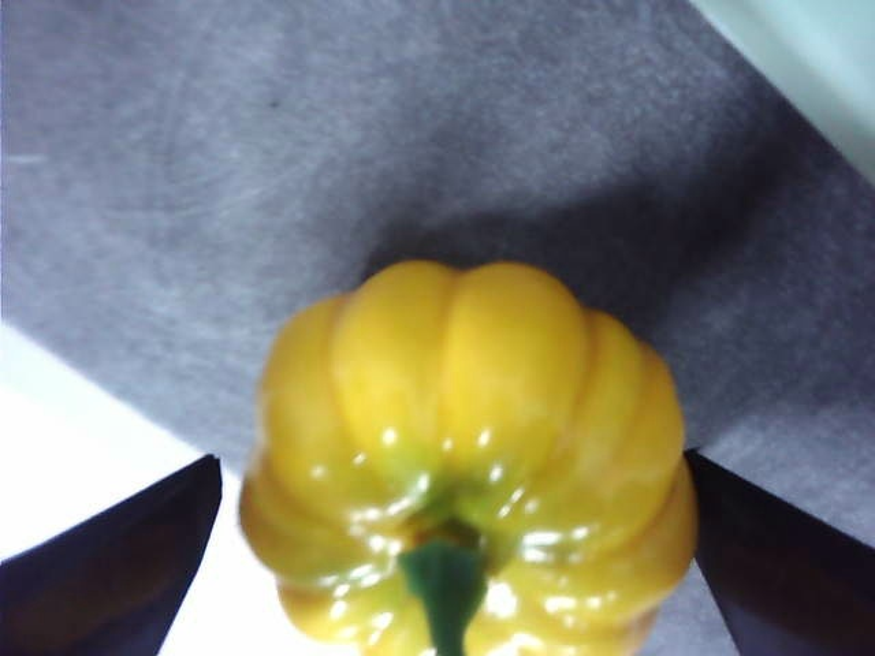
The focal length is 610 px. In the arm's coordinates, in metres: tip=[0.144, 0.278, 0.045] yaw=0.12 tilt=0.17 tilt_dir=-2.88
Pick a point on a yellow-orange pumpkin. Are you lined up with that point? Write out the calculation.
Yellow-orange pumpkin: at (465, 412)
Spot straight below the gripper: (453, 473)
Error right in the image ≈ 0.006 m
Error up in the image ≈ 0.030 m
Image right, in the arm's axes = (cos(yaw), sin(yaw)) = (cos(0.12), sin(0.12)) = (0.993, 0.120)
Image up, in the arm's axes = (-sin(yaw), cos(yaw)) = (-0.120, 0.993)
Move = error right * image right + error up * image up = 0.006 * (0.993, 0.120) + 0.030 * (-0.120, 0.993) = (0.002, 0.031) m
Target = tip + move = (0.144, 0.278) + (0.002, 0.031) = (0.146, 0.309) m
Length of the move = sqrt(0.002^2 + 0.031^2) = 0.031 m
Lined up (within 0.02 m)? 0.031 >= 0.02, so no
